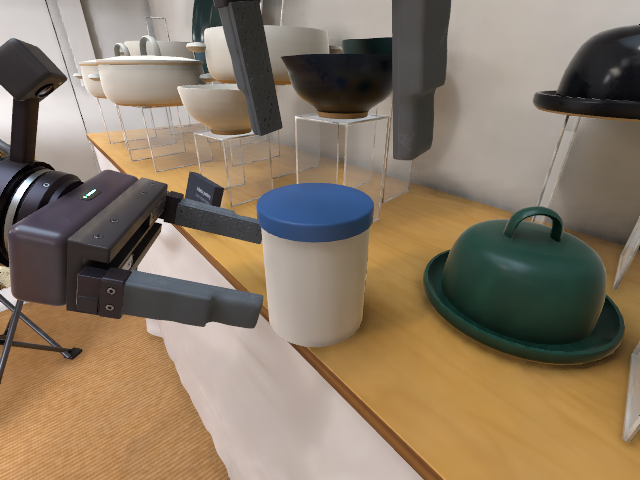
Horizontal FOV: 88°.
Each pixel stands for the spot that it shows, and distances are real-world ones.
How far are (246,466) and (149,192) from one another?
0.600 metres

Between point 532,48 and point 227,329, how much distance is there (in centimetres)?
52.9

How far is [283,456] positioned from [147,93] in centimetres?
61.5

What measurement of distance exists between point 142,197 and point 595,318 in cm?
34.1

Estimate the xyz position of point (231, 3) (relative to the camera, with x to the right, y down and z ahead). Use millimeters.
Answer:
(-49, -132, 184)

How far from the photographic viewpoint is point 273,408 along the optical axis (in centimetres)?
38.9

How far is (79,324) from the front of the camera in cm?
135.6

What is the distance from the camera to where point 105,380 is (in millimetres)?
1115

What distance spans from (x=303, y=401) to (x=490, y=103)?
455 millimetres

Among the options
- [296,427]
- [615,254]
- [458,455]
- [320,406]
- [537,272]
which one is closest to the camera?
[458,455]

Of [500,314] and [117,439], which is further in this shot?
[117,439]

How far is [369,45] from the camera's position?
410 mm

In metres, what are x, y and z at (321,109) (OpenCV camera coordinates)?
(0.002, -0.145, 0.367)

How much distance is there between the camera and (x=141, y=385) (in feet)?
3.603

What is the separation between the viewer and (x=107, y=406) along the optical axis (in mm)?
1030

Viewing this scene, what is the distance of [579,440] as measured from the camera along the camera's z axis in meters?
0.186

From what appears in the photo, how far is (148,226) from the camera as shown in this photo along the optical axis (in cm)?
24.3

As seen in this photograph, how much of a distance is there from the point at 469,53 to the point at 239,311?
484 mm

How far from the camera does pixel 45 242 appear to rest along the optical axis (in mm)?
165

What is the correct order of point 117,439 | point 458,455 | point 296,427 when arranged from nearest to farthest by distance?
point 458,455 → point 296,427 → point 117,439

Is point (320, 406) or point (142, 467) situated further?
point (142, 467)

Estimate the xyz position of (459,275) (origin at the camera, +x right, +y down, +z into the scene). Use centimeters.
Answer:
(11.5, 2.9, 27.2)
